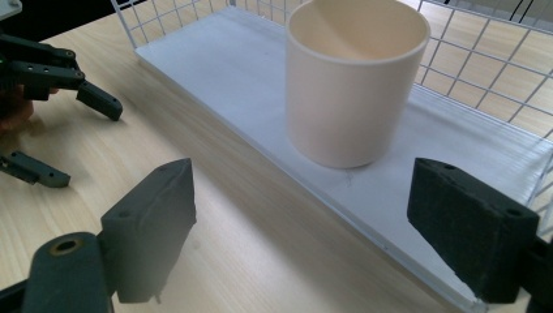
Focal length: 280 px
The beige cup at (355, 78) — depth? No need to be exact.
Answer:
6 inches.
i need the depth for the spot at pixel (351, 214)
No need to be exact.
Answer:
7 inches.
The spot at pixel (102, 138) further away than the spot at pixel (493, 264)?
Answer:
Yes.
